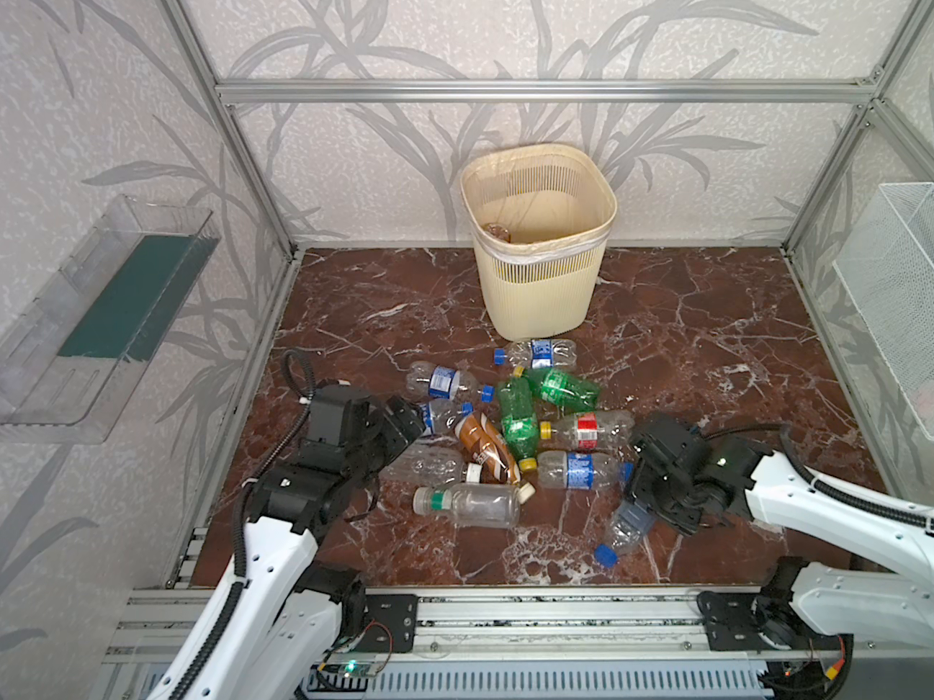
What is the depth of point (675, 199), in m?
1.203
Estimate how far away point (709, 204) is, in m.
1.215
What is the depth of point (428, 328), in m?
1.096
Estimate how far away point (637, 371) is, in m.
1.029
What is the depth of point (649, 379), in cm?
101.9
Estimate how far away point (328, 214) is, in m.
1.217
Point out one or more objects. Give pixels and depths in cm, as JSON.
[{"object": "cream ribbed waste bin", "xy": [541, 217], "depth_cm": 110.5}, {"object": "brown Nescafe coffee bottle", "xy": [479, 430], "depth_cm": 88.3}, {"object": "small bottle blue cap", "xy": [531, 353], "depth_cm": 100.9}]
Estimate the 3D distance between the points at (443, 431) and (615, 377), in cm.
34.2
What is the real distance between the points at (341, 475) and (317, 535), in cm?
6.6
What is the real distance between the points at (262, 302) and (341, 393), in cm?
68.1
